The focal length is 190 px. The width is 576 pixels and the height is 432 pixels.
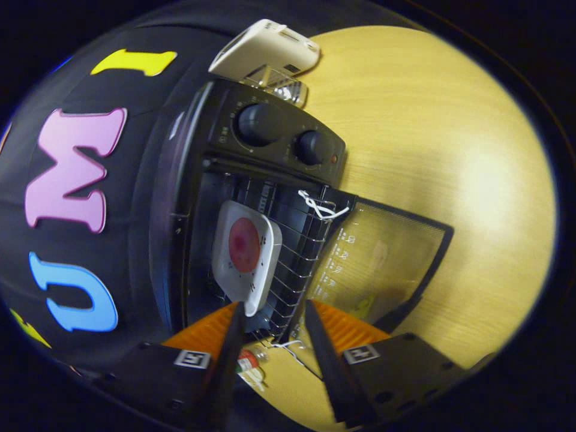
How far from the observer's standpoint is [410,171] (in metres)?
0.180

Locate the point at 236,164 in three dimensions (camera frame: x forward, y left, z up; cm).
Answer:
(12.7, 3.5, 4.2)

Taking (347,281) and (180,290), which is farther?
(347,281)

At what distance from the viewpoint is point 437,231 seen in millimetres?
155

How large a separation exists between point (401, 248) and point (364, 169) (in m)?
0.111

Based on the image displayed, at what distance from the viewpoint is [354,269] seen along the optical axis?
204 mm

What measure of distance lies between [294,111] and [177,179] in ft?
0.381

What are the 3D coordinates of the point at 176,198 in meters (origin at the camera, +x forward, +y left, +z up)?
(0.103, 0.067, 0.012)

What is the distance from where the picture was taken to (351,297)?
198 mm

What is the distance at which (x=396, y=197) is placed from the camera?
18.7cm

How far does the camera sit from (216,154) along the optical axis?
114 millimetres

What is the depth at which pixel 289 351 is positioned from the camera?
225 millimetres

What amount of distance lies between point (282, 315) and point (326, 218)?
0.497 feet

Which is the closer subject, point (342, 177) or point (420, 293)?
point (420, 293)

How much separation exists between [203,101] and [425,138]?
0.232 metres

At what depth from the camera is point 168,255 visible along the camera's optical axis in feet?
0.352

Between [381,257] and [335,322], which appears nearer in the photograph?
[335,322]
